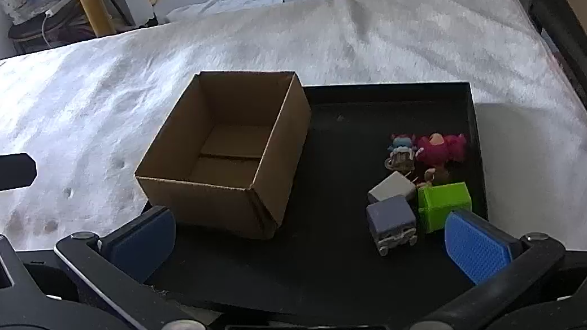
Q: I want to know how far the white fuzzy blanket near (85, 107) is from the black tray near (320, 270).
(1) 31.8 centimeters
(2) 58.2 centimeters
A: (2) 58.2 centimeters
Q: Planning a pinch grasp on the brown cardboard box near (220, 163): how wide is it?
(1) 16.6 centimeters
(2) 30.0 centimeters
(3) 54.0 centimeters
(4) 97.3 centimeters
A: (1) 16.6 centimeters
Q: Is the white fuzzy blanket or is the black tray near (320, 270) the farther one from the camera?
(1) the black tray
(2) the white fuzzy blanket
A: (2) the white fuzzy blanket
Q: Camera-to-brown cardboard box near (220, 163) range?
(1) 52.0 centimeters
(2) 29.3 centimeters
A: (1) 52.0 centimeters
